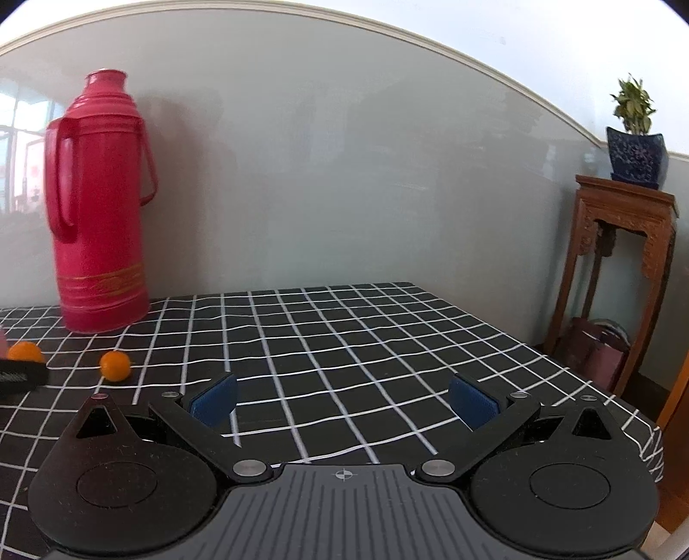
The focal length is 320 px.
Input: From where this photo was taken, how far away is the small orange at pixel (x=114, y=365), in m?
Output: 0.243
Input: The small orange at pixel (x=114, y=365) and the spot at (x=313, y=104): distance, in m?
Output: 0.501
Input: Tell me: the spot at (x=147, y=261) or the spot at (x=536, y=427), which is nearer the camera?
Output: spot at (x=536, y=427)
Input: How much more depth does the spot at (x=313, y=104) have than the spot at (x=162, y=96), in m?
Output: 0.102
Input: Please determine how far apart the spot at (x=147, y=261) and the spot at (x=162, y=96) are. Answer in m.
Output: 0.282
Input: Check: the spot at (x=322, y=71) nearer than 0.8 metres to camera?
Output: Yes
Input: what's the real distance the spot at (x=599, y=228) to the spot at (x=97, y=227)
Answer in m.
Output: 1.276
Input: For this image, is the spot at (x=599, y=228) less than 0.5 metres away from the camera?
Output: No
